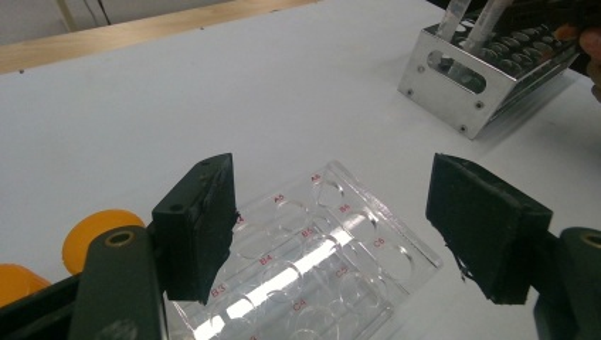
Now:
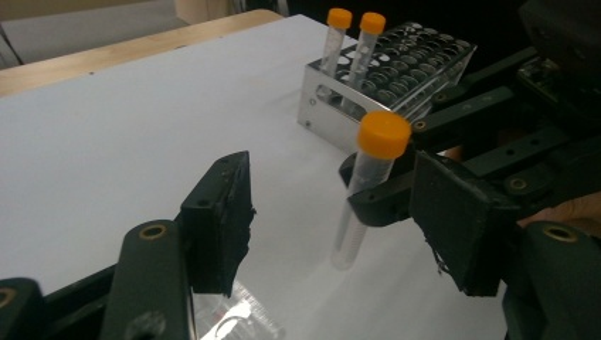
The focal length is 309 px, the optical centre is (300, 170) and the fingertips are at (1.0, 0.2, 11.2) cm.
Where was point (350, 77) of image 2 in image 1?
[469, 44]
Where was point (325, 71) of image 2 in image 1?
[441, 37]
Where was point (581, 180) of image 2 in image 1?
out of view
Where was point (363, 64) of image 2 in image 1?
[485, 32]
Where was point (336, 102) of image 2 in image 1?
[446, 71]
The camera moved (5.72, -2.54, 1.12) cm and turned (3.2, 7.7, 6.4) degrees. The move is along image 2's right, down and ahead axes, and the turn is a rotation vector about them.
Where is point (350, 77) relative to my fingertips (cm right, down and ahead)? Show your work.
In image 1: (469, 44)
Lens distortion: small
Without the rotation = (469, 44) rotated by (-3.2, -7.7, -6.4) degrees = (403, 56)
Parallax in x = 403 - 350 = 53 px
Pixels from centre = 403 - 300 = 103 px
Depth = (focal length * move right - pixels from centre * move ahead) / parallax = (309 * 5.72 - 103 * 1.12) / 53 = (1767.48 - 115.36) / 53 = 1652.12 / 53 = 31.2 cm
Right of the camera = (x - centre x) * depth / focal length = (350 - 300) * 31.2 / 309 = 5.0 cm
Down from the camera = (y - centre y) * depth / focal length = (77 - 170) * 31.2 / 309 = -9.4 cm
Offset = (right, down, depth) - fingertips = (5.0, -9.4, 31.2) - (1.0, 0.2, 11.2) = (4.0, -9.6, 20.0) cm
Would the fingertips close on that exact spot? no
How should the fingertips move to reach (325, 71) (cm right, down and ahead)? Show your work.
In image 1: (441, 37)
Lens distortion: small
Without the rotation = (441, 37) rotated by (-3.2, -7.7, -6.4) degrees = (378, 51)
Parallax in x = 378 - 325 = 53 px
Pixels from centre = 378 - 300 = 78 px
Depth = (focal length * move right - pixels from centre * move ahead) / parallax = (309 * 5.72 - 78 * 1.12) / 53 = (1767.48 - 87.36) / 53 = 1680.12 / 53 = 31.7 cm
Right of the camera = (x - centre x) * depth / focal length = (325 - 300) * 31.7 / 309 = 2.6 cm
Down from the camera = (y - centre y) * depth / focal length = (71 - 170) * 31.7 / 309 = -10.2 cm
Offset = (right, down, depth) - fingertips = (2.6, -10.2, 31.7) - (1.0, 0.2, 11.2) = (1.6, -10.4, 20.5) cm
Would the fingertips close on that exact spot? no
